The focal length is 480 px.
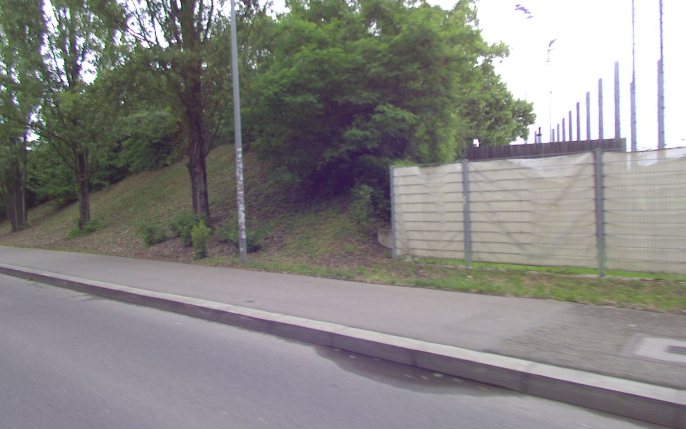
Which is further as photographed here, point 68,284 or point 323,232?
point 323,232

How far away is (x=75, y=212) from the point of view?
91.8ft

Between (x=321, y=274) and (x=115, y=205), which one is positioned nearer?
(x=321, y=274)

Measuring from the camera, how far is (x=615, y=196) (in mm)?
8179

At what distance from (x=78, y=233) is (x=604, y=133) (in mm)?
22929

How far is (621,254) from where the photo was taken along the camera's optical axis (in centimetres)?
818

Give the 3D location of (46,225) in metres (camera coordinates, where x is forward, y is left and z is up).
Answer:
(28.22, 17.40, -0.60)

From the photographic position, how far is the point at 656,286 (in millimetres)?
7258

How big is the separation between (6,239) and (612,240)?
31011mm

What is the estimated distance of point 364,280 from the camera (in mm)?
8740

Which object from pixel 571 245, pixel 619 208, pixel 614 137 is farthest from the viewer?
pixel 614 137

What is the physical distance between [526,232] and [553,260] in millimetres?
688

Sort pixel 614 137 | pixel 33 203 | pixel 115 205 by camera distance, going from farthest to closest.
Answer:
pixel 33 203 → pixel 115 205 → pixel 614 137

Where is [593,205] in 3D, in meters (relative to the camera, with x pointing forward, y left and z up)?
(8.42, -4.37, 0.15)

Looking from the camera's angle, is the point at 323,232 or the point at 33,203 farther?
the point at 33,203

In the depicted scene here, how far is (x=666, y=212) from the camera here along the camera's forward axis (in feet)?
25.5

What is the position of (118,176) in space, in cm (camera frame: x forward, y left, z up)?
(3043, 1420, 234)

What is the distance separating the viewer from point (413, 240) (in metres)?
10.8

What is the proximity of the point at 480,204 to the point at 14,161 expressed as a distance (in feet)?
99.2

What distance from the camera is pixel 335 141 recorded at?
14652 mm

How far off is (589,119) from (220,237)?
16.2 meters

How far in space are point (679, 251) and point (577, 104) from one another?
17.5 meters

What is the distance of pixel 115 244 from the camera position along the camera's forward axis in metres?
19.6
